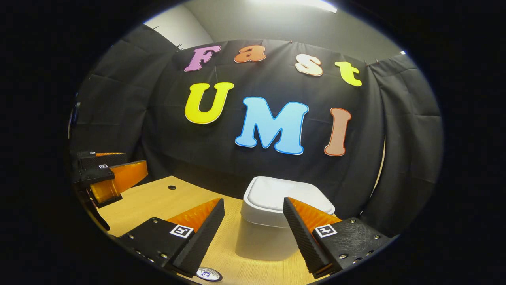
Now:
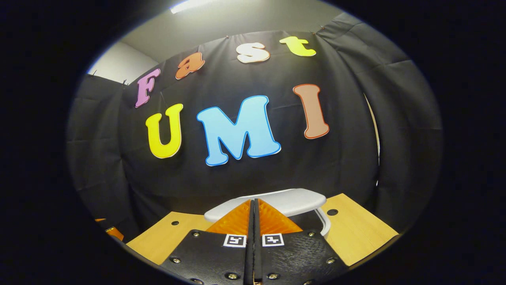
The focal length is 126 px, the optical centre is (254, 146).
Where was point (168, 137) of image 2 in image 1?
[208, 107]
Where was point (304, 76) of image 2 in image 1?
[343, 102]
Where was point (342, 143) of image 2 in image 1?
[349, 168]
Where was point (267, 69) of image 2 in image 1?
[316, 84]
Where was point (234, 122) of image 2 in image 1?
[274, 117]
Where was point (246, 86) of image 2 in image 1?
[294, 91]
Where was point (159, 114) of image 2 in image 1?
[207, 85]
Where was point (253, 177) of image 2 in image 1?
[267, 168]
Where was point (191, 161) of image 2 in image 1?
[221, 135]
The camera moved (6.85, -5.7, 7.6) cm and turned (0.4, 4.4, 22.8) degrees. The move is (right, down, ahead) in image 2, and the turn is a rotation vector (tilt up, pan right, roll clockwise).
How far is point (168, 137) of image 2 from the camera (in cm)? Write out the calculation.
Match in image 1: (208, 107)
Lens distortion: too large to triangulate
Depth ≈ 56.5 cm
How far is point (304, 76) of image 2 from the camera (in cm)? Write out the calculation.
Match in image 1: (343, 102)
Lens distortion: too large to triangulate
Depth ≈ 53.2 cm
